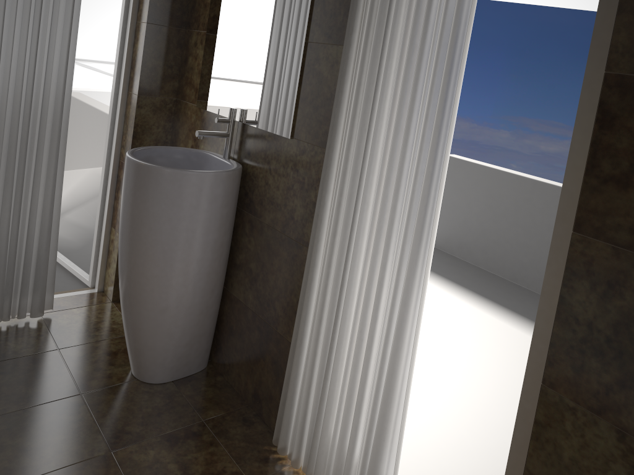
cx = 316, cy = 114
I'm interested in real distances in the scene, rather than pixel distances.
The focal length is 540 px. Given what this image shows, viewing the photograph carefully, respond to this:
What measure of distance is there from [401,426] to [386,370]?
0.14 metres

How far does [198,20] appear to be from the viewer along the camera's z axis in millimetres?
2622

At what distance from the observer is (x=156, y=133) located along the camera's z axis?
2.73 meters

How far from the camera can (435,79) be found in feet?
4.77

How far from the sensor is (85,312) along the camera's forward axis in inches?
102

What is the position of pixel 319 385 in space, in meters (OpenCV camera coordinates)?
(0.01, 0.87, 1.71)

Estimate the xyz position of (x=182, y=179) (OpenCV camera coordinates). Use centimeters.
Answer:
(-49, 23, 193)

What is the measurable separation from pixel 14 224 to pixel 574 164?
2.23 meters

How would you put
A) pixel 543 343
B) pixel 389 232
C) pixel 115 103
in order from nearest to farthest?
pixel 543 343 < pixel 389 232 < pixel 115 103

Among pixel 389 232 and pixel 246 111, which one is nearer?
pixel 389 232

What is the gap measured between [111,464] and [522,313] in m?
2.65

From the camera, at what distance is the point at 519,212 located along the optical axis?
4.02m

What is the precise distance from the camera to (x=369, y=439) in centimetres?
154

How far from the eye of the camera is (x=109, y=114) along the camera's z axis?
9.10ft

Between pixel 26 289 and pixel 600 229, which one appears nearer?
pixel 600 229

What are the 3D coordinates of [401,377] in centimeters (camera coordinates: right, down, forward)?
(24, 74, 150)

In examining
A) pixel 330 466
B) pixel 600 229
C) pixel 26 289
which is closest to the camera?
pixel 600 229

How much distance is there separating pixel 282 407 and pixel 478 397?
3.53 ft

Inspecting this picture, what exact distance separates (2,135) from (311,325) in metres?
1.52

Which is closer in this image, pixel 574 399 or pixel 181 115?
pixel 574 399

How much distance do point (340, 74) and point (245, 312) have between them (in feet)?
3.53

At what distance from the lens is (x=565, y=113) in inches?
574

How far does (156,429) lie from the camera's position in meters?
1.88
